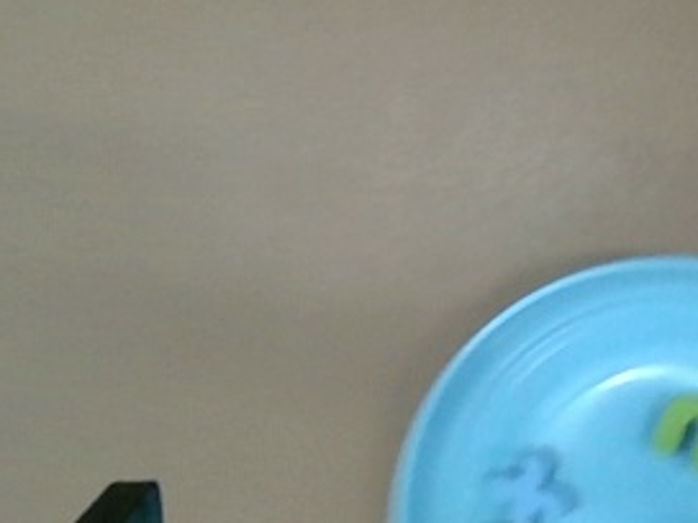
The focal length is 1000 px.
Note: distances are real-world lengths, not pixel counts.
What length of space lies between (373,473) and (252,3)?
196 millimetres

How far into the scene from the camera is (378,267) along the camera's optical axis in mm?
396

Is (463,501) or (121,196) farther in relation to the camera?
(121,196)

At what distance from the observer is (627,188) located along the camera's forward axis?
355 millimetres

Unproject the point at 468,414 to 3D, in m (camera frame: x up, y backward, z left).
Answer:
(-0.056, -0.369, -0.044)

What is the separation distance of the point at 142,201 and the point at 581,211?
188 millimetres

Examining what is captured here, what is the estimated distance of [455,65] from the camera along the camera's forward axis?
1.249ft

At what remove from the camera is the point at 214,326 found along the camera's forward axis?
1.397 feet

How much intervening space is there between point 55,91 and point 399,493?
0.761ft

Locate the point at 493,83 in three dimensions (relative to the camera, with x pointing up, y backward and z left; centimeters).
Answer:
(6.8, -37.5, -5.5)

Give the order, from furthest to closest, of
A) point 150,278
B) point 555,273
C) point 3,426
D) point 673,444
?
point 3,426 > point 150,278 > point 555,273 > point 673,444

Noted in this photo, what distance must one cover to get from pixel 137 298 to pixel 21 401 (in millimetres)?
72

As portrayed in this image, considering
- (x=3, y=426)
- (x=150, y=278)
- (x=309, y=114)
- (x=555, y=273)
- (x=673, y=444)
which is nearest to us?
(x=673, y=444)

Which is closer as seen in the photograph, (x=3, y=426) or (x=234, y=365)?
(x=234, y=365)

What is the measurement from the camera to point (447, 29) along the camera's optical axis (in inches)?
15.01

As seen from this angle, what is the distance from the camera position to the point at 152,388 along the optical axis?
438 mm

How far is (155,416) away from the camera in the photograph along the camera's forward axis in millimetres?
438

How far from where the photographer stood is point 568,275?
0.338 meters

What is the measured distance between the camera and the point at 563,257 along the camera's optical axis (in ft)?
1.200

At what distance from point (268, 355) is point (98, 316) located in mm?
81

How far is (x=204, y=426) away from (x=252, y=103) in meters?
0.133

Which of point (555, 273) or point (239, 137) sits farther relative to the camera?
point (239, 137)

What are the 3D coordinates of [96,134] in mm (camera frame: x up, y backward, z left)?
(56, -447, 107)
